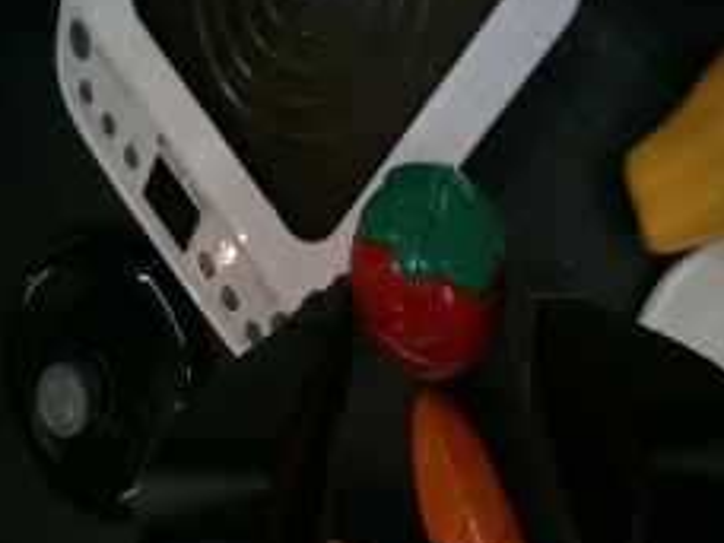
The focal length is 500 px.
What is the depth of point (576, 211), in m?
0.194
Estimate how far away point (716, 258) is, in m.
0.181
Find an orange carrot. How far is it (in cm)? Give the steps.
Location: (471, 528)
Edge pixels: (424, 520), (501, 490)
Span in pixels = √((501 − 424)² + (520 − 490)²) = 83 px
Real span ≈ 3.1 cm
Distance = focal length × real span / span in pixels = 500 × 3.1 / 83 = 18.7 cm
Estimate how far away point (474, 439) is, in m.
0.192
